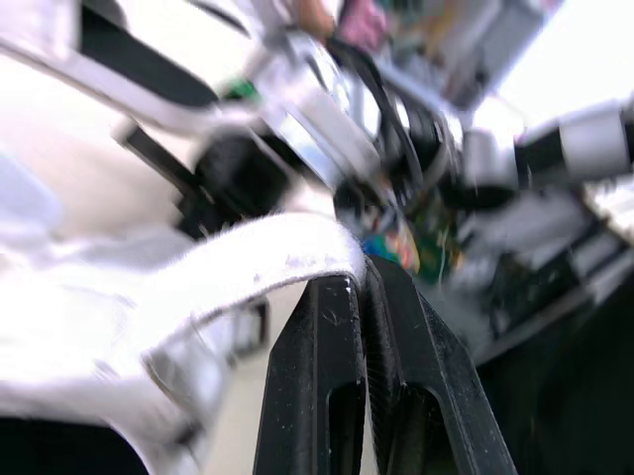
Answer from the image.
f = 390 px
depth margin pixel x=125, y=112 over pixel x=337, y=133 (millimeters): 147
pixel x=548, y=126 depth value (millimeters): 301
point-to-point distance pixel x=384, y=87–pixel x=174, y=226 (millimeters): 137
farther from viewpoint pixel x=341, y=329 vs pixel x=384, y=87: pixel x=384, y=87
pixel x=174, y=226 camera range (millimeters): 204
